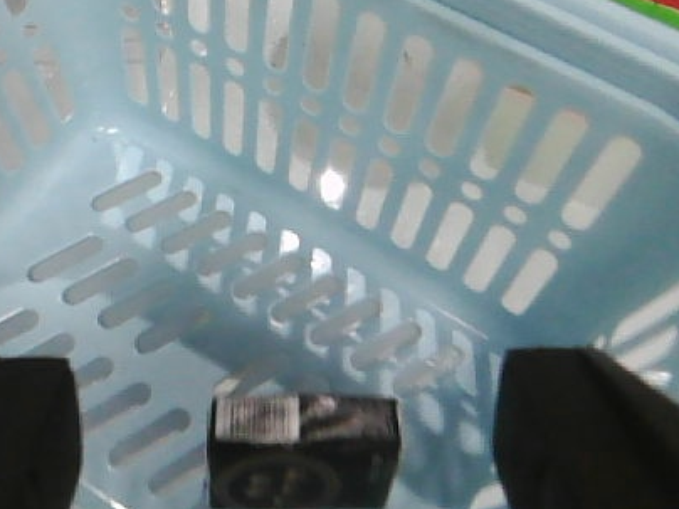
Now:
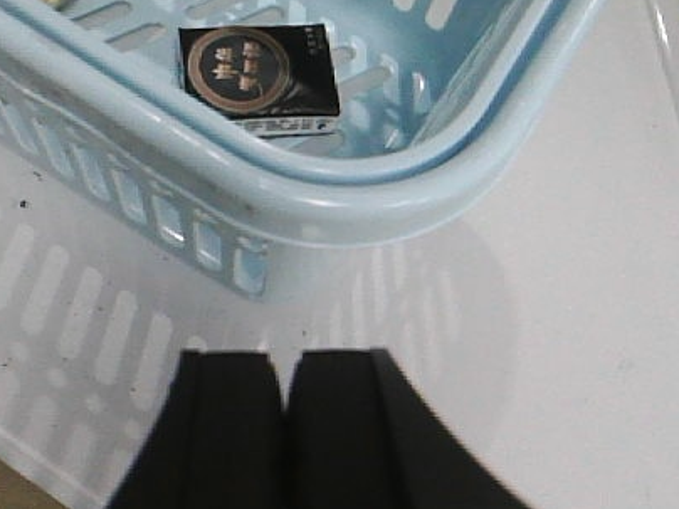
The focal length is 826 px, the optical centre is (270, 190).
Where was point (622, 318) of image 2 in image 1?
out of view
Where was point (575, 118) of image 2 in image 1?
out of view
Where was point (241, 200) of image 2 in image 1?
out of view
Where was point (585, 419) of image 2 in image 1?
out of view
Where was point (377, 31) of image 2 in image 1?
[446, 304]
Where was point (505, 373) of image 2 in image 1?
out of view
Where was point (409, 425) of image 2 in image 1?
on the gripper
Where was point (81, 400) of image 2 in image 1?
out of view
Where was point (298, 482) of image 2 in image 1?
on the gripper
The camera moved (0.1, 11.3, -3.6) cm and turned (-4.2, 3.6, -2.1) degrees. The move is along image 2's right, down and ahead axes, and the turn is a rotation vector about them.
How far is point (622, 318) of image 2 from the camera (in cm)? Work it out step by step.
Match in image 1: out of view, so can't triangulate
Depth by eye ≈ 39.3 cm
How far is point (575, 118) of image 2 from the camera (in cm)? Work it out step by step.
Match in image 1: out of view, so can't triangulate
Depth by eye ≈ 44.2 cm
